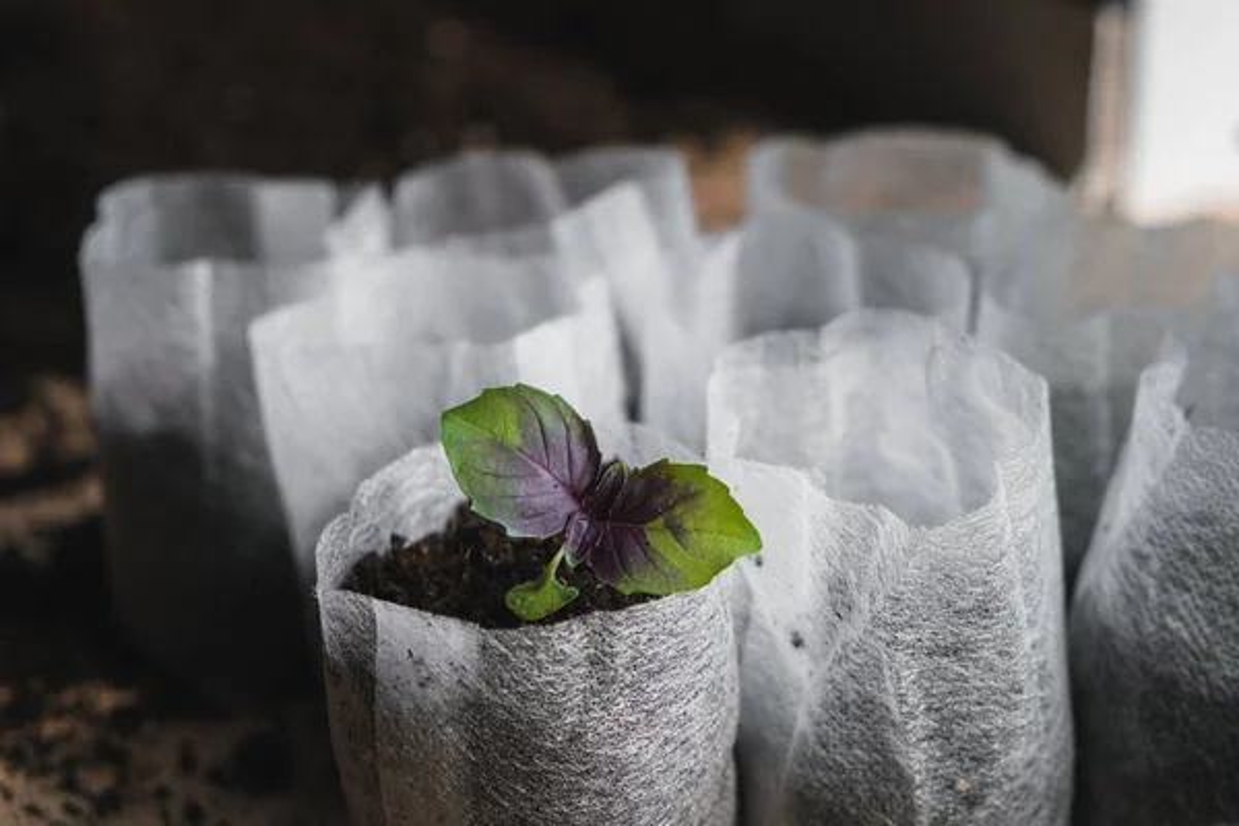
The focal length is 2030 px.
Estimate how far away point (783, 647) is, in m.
0.300
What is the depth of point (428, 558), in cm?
29.9
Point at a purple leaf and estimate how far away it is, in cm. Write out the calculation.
Position in the image: (659, 529)
Endpoints: (568, 529), (752, 527)
Apparent size = sqrt((752 - 568)**2 + (529 - 527)**2) = 184 px
Real size ~ 2.5 cm
Depth = focal length * real size / apparent size = 2030 * 2.5 / 184 = 27.6 cm
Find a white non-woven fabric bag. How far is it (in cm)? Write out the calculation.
Position in the image: (201, 416)
Endpoints: (193, 176), (209, 692)
Apparent size = sqrt((209 - 193)**2 + (692 - 176)**2) = 516 px
Real size ~ 9.5 cm
Depth = focal length * real size / apparent size = 2030 * 9.5 / 516 = 37.4 cm
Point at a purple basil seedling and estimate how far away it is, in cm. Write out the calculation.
Position in the image: (591, 500)
Endpoints: (442, 430), (727, 562)
Apparent size = sqrt((727 - 442)**2 + (562 - 430)**2) = 314 px
Real size ~ 4.3 cm
Depth = focal length * real size / apparent size = 2030 * 4.3 / 314 = 27.8 cm
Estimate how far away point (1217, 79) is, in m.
0.428
